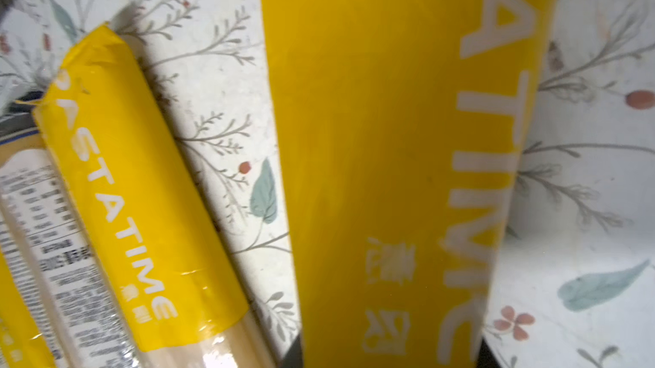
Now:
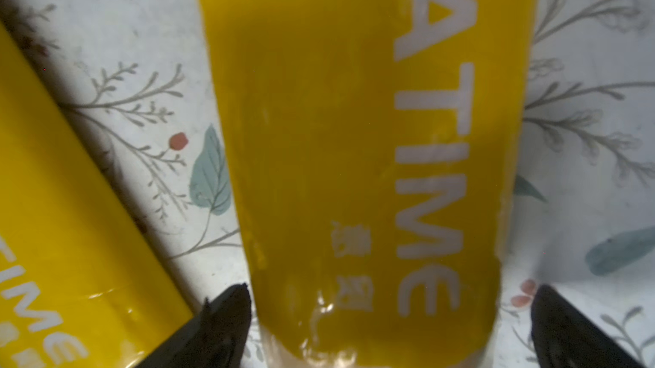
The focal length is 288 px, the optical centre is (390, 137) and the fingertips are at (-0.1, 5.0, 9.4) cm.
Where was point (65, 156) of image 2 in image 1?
[175, 173]
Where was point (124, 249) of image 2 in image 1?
[205, 242]
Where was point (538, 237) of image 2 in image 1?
[514, 269]
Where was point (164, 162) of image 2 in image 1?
[235, 181]
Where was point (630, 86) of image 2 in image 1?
[584, 147]
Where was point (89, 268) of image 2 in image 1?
[183, 253]
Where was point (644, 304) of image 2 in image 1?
[619, 344]
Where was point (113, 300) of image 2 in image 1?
[195, 278]
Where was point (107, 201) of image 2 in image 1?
[197, 206]
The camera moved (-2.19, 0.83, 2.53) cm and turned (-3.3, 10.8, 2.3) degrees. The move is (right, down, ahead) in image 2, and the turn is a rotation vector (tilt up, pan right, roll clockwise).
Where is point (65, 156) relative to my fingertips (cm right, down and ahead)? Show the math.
Match in image 1: (175, 173)
Lens distortion: small, but non-square pixels can throw off triangulation
Depth ≈ 9.9 cm
Right of the camera = (x - centre x) · depth / focal length = (65 - 390) · 9.9 / 288 = -11.2 cm
Down from the camera = (y - centre y) · depth / focal length = (156 - 137) · 9.9 / 288 = 0.7 cm
From the fingertips = (right, down, depth) - fingertips = (-11.2, 0.7, 9.9) - (-0.1, 5.0, 9.4) = (-11.1, -4.3, 0.5) cm
Is that point where the fingertips would close? no
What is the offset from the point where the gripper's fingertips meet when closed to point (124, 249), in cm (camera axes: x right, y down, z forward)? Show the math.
Match in image 1: (205, 242)
Lens distortion: small
Without the rotation = (205, 242) rotated by (3.3, -10.8, -2.3) degrees = (127, 248)
Parallax in x = 127 - 124 = 3 px, too small to triangulate
Depth ≈ 10.8 cm
Right of the camera ≈ -10.0 cm
Down from the camera ≈ 4.0 cm
From the fingertips = (right, down, depth) - fingertips = (-10.0, 4.0, 10.8) - (-0.1, 5.0, 9.4) = (-9.9, -1.0, 1.4) cm
Is that point where the fingertips would close? no
